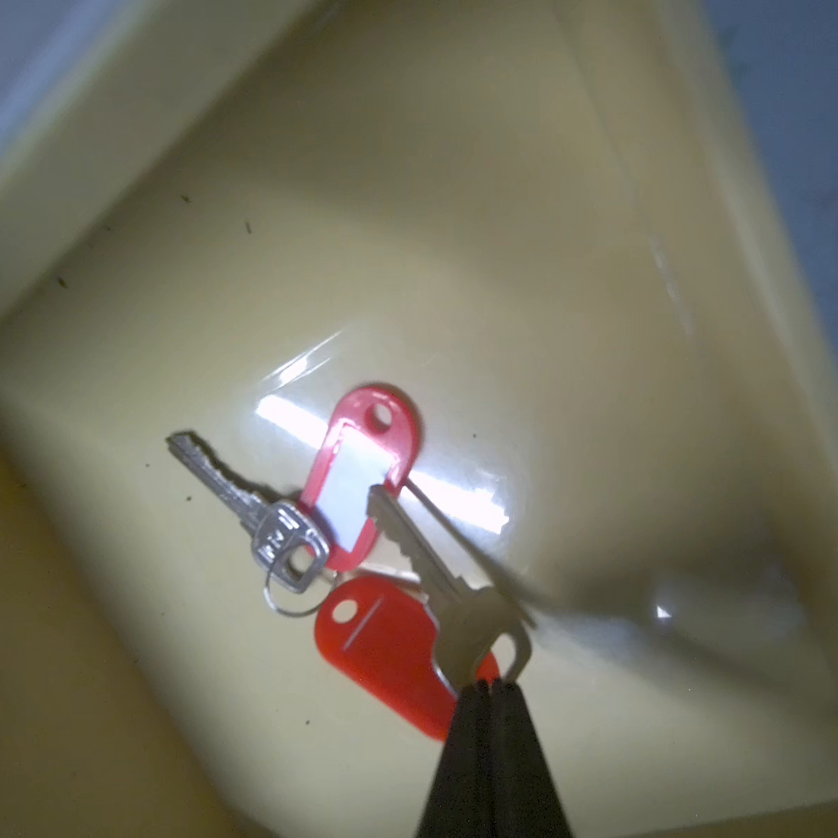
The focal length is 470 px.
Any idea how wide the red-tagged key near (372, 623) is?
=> Just about 1.0 in.
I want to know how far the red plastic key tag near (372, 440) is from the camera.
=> Approximately 4.6 in.
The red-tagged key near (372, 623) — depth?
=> Estimated at 4.8 in.
